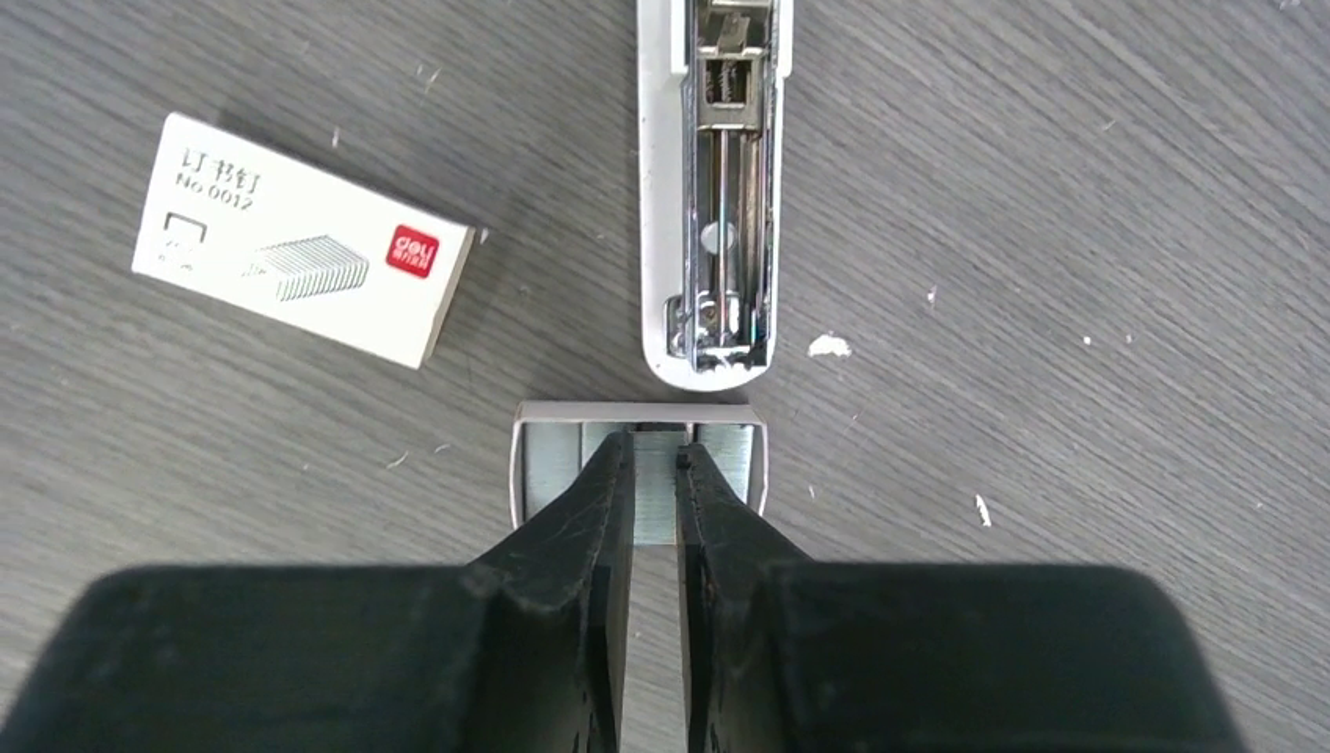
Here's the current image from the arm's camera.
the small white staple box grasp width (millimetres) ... 30
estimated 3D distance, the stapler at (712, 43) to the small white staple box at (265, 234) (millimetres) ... 89
